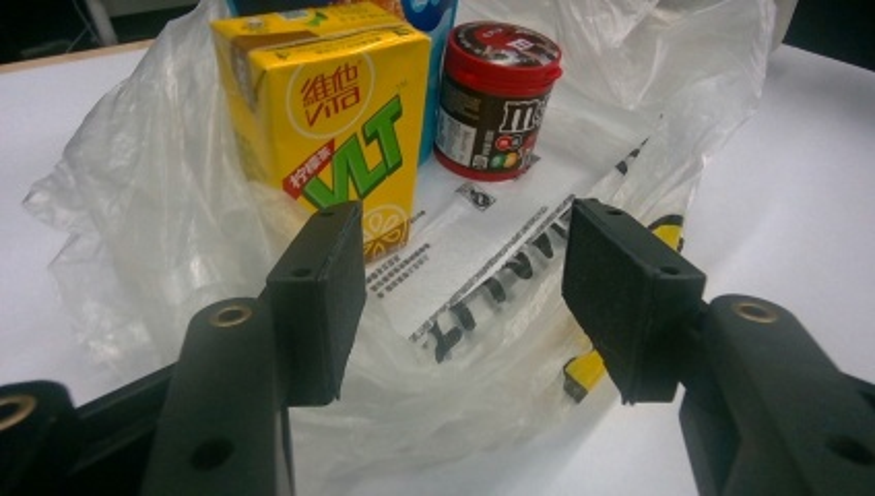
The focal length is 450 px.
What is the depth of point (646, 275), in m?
0.08
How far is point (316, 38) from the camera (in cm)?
14.6
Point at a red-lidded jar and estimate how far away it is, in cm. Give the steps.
Position in the image: (502, 71)
Opposite edges: (440, 93), (544, 110)
Span in the image = √((544 − 440)² + (110 − 93)²) = 105 px
True span ≈ 5.9 cm
Depth = focal length × true span / span in the image = 450 × 5.9 / 105 = 25.3 cm
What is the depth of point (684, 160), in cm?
19.6
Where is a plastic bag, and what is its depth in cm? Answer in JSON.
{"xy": [180, 230], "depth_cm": 12.3}
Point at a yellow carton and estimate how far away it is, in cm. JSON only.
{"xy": [322, 67], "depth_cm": 14.0}
